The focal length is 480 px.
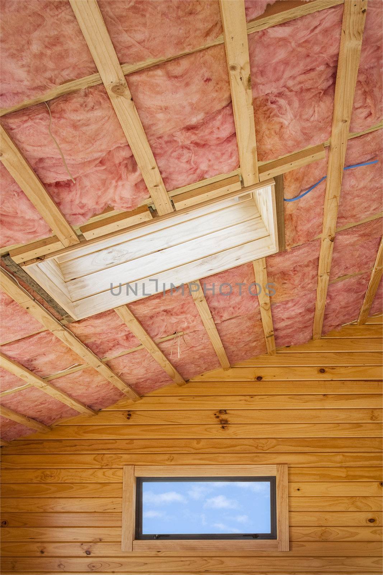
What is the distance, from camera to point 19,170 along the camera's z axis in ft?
5.67

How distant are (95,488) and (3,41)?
12.9 ft

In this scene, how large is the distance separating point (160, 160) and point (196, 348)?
2.31 metres

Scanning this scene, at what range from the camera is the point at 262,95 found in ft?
6.27

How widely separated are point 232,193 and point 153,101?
69cm

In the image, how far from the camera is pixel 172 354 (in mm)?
4000

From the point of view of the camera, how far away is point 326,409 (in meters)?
4.53

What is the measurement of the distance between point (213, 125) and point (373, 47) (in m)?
0.67

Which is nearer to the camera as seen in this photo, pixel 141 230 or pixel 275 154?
pixel 275 154

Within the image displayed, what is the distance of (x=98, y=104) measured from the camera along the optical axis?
1.65m

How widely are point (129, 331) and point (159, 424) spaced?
5.06 feet

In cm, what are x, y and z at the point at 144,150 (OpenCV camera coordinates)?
(-18, -53, 187)

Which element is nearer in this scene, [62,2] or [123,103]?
[62,2]

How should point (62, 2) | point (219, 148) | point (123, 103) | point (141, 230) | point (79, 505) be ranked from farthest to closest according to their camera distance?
point (79, 505) > point (141, 230) > point (219, 148) > point (123, 103) > point (62, 2)

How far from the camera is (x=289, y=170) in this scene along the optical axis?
7.50 ft

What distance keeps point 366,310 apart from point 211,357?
1.48 meters

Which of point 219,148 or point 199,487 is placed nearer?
point 219,148

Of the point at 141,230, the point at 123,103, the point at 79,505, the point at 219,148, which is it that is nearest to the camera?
the point at 123,103

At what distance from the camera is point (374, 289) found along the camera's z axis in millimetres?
4027

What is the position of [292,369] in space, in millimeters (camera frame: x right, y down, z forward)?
(973, 790, 4680)

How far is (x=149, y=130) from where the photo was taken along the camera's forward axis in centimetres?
186

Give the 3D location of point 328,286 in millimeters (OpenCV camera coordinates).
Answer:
(1083, -4, 3818)

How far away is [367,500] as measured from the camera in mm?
4230
